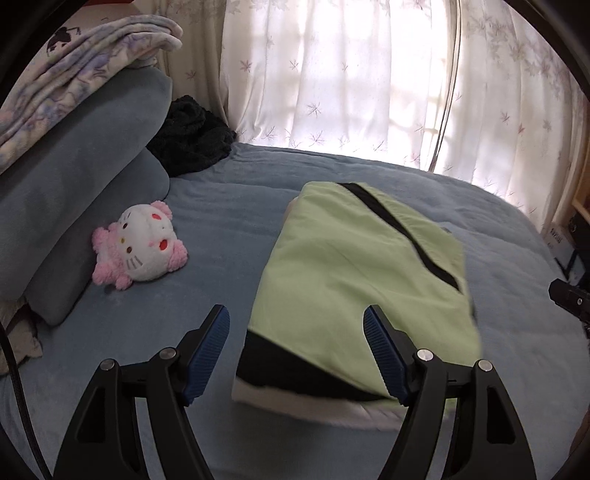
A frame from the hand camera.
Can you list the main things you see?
A plush toy, folded green fabric, pillows, a patterned blanket, dark cloth, bedding and curtains
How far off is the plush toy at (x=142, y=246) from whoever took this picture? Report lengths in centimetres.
34.7
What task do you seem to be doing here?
Probably folding or picking up clothing
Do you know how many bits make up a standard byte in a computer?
Eight bits
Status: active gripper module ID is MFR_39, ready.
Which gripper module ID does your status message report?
MFR_39
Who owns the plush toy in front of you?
I can't tell that from a photo
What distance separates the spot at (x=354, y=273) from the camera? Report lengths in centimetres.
21.2
